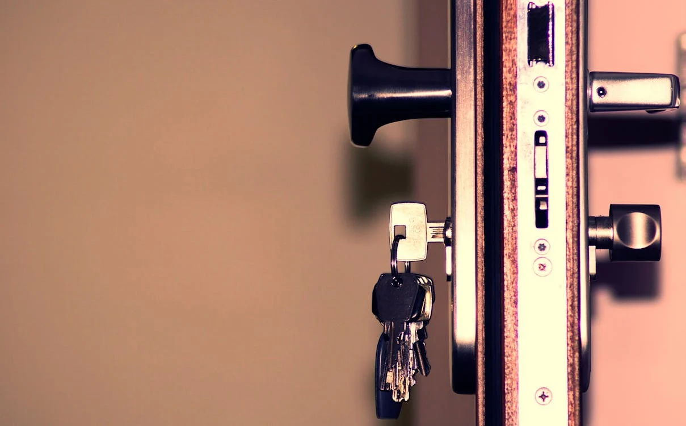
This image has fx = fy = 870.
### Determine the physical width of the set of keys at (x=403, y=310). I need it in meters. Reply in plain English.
The span of the set of keys at (x=403, y=310) from edge to edge is 0.027 m.

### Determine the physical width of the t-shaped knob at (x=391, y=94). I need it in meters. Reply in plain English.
The span of the t-shaped knob at (x=391, y=94) from edge to edge is 0.048 m.

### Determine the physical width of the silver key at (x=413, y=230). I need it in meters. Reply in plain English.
The span of the silver key at (x=413, y=230) from edge to edge is 0.027 m.

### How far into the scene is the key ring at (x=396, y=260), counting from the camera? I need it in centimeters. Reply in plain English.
Seen from the camera, the key ring at (x=396, y=260) lies at a depth of 41.3 cm.

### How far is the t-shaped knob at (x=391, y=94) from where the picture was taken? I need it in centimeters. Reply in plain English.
Along the camera's viewing axis, the t-shaped knob at (x=391, y=94) is 39.8 cm out.

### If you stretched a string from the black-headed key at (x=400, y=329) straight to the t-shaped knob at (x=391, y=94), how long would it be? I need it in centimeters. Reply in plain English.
Taking depth into account, the black-headed key at (x=400, y=329) and the t-shaped knob at (x=391, y=94) are 10.8 cm apart.

